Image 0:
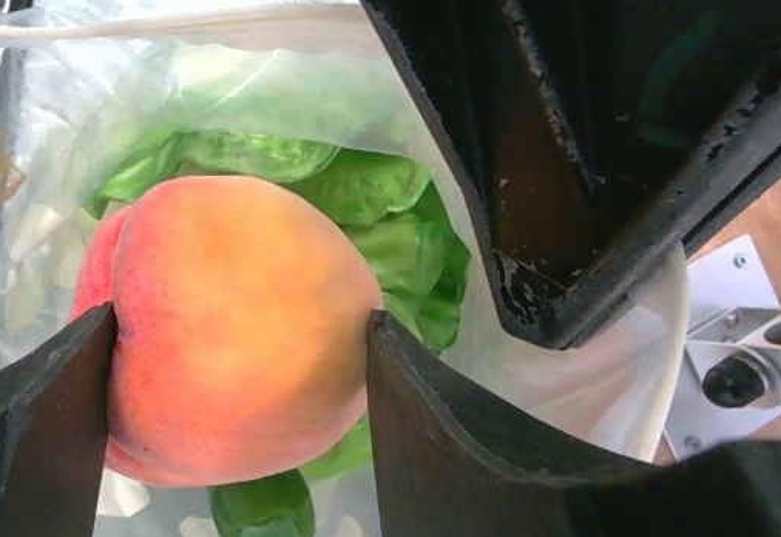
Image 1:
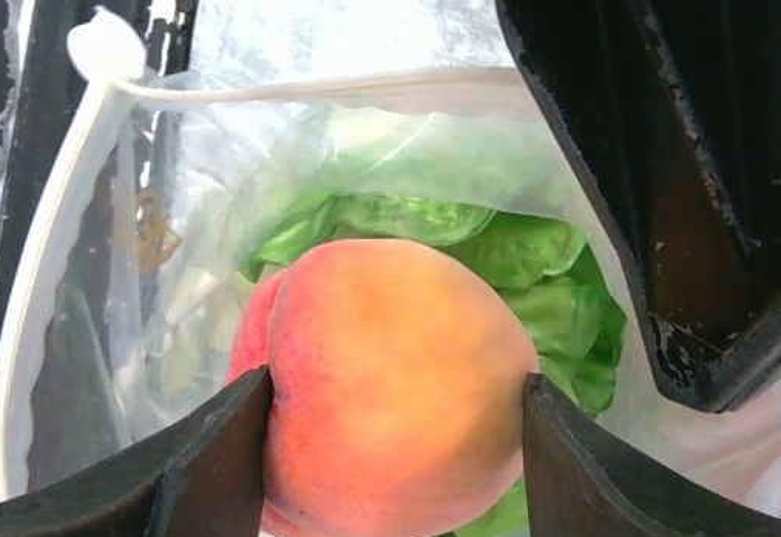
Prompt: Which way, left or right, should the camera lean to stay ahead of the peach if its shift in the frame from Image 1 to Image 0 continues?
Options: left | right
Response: left

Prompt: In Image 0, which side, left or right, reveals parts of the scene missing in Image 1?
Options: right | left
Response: right

